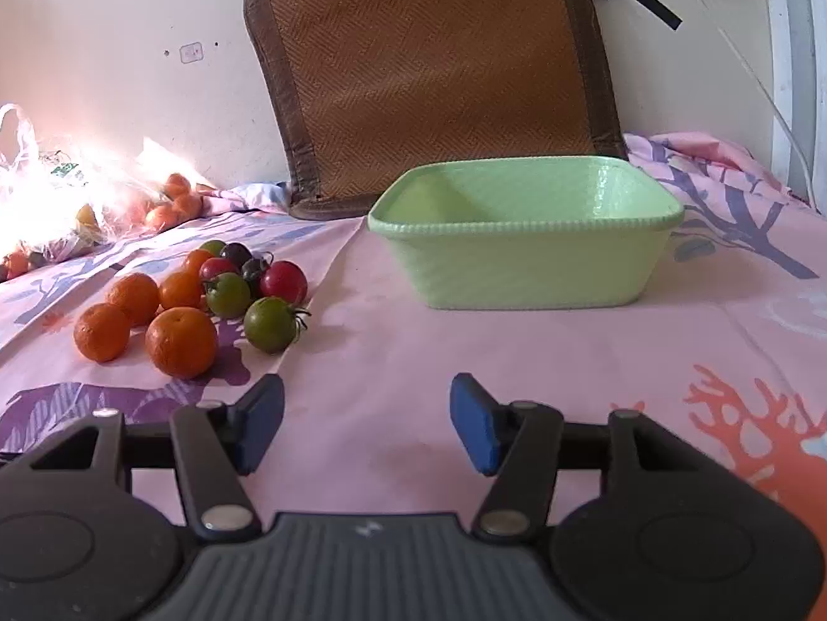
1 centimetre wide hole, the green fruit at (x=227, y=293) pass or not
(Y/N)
N

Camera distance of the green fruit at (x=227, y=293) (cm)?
~27.9 centimetres

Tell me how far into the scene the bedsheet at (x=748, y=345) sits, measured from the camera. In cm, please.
~17.2 centimetres

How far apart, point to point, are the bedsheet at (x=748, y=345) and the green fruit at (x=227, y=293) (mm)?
~293 millimetres

